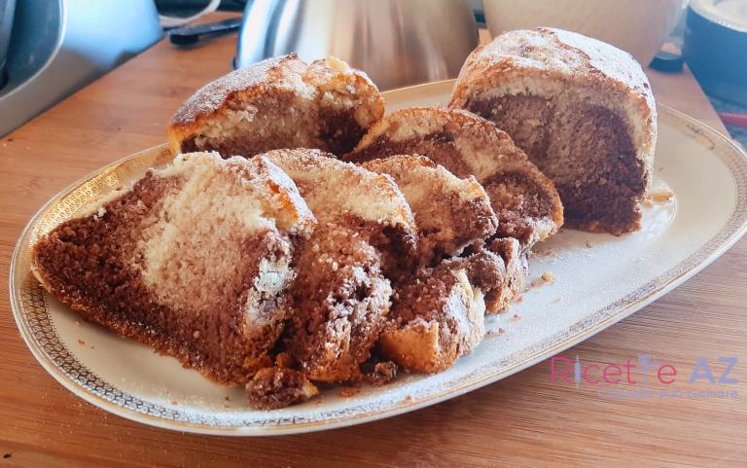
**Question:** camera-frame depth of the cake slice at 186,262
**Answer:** Seen from the camera, the cake slice at 186,262 lies at a depth of 0.370 meters.

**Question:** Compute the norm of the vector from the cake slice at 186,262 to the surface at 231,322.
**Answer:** Measured point to point, the cake slice at 186,262 and the surface at 231,322 are 0.033 meters apart.

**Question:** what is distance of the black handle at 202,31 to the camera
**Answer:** In camera coordinates, the black handle at 202,31 has a depth of 0.630 meters.

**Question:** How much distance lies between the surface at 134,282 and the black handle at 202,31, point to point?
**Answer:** The surface at 134,282 and the black handle at 202,31 are 0.294 meters apart.

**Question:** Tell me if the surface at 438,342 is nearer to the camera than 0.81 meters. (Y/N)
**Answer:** Y

